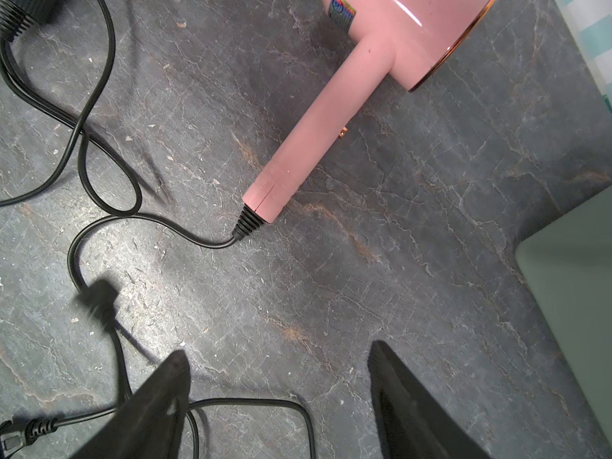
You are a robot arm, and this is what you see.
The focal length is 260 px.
left/right + up/down from the gripper axis to the pink hair dryer
[centimeters] No need to be exact. Answer: The offset is 10 cm right and 12 cm up.
What is the depth gap between the gripper fingertips and the pink hair dryer, along the approach direction only? [centimeters] No need to be exact. Answer: The pink hair dryer: 17 cm.
